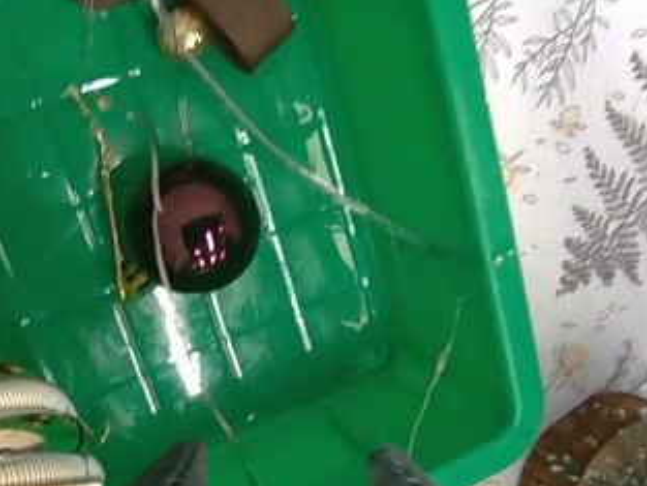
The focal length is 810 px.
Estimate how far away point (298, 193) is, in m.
0.250
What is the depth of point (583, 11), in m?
0.275
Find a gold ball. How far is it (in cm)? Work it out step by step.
Position in the image: (182, 34)
Endpoints: (182, 7), (182, 58)
Span in the image = 58 - 7 = 51 px
Real span: about 1.3 cm
Depth = focal length * real span / span in the image = 810 * 1.3 / 51 = 20.6 cm
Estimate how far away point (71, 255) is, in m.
0.230
